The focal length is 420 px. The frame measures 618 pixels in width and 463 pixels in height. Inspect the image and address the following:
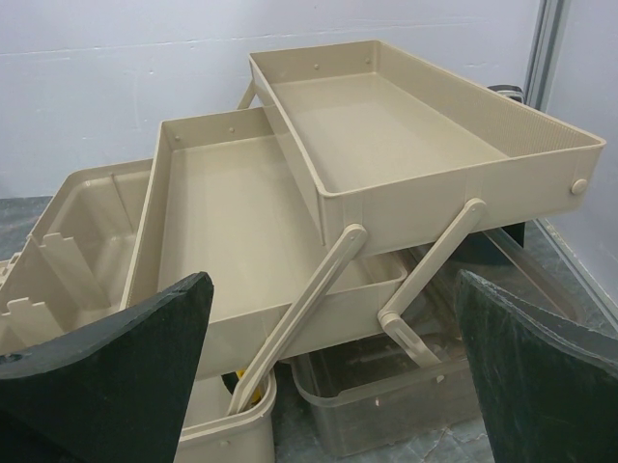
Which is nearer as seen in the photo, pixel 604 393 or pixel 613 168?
pixel 604 393

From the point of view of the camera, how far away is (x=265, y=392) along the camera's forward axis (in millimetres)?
259

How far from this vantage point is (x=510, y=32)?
1.942ft

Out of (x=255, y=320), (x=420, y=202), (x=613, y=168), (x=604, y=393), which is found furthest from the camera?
(x=613, y=168)

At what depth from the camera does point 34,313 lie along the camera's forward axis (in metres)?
0.36

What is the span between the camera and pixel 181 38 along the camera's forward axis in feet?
2.02

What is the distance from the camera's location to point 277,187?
0.43 m

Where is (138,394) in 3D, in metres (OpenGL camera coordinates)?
(-0.039, -0.038, -0.098)

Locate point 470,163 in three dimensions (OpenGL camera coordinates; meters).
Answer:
(0.123, 0.052, -0.309)

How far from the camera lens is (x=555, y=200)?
0.23 metres

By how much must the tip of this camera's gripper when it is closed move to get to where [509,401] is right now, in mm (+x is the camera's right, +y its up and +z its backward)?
(42, -25, 49)

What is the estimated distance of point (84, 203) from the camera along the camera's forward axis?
558 millimetres

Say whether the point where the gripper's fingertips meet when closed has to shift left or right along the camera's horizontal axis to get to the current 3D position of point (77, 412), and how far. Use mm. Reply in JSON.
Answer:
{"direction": "left", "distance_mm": 49}

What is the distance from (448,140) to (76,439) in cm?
33.7

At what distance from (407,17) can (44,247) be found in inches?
21.34

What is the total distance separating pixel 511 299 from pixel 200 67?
0.63m

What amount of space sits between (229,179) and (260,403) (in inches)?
10.67

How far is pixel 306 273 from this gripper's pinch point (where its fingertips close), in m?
0.17

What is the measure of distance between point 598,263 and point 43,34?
824mm

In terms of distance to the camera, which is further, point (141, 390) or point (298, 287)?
point (298, 287)

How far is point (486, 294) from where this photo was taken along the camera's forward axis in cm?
11.6

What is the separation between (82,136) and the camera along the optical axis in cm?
70.3

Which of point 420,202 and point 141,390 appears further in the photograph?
point 420,202

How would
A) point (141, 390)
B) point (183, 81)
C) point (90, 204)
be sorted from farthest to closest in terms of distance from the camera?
point (183, 81), point (90, 204), point (141, 390)

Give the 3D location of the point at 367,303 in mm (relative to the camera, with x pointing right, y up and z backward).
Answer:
(35, -42, -245)

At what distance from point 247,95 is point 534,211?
0.40 metres

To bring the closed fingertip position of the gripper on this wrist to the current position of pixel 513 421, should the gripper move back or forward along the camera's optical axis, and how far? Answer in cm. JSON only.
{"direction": "back", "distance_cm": 5.1}
